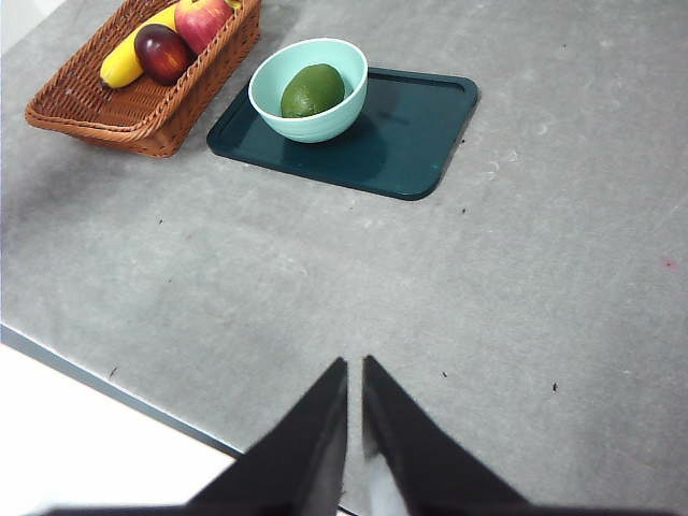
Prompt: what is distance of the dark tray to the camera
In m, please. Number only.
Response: 0.487

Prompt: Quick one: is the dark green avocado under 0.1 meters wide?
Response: yep

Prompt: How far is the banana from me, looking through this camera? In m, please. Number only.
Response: 0.581

